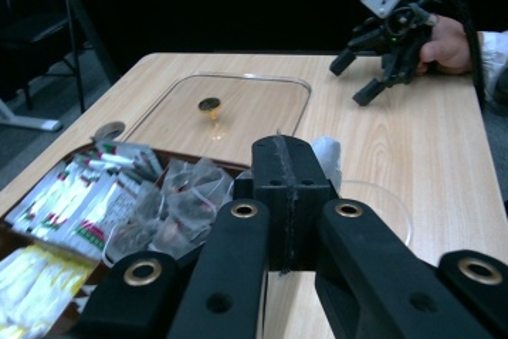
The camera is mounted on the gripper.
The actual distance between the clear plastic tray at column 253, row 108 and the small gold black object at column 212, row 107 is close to 7.0 centimeters.
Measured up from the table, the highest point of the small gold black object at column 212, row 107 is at 3.4 centimeters.
